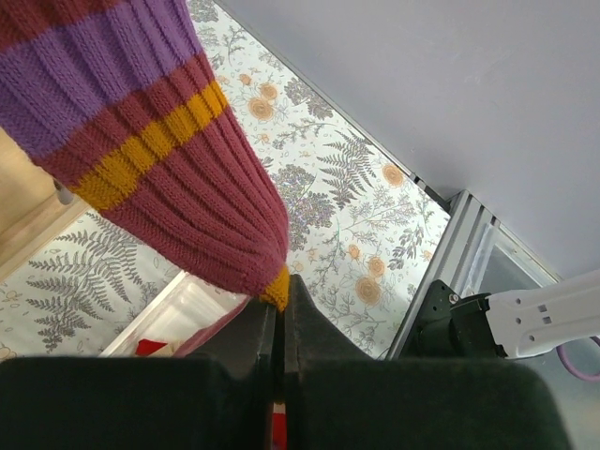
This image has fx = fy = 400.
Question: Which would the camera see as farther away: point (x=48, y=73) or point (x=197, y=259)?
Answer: point (x=197, y=259)

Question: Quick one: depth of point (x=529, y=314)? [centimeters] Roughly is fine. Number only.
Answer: 38

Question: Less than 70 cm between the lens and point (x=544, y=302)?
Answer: yes

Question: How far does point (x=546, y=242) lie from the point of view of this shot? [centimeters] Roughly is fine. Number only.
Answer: 73

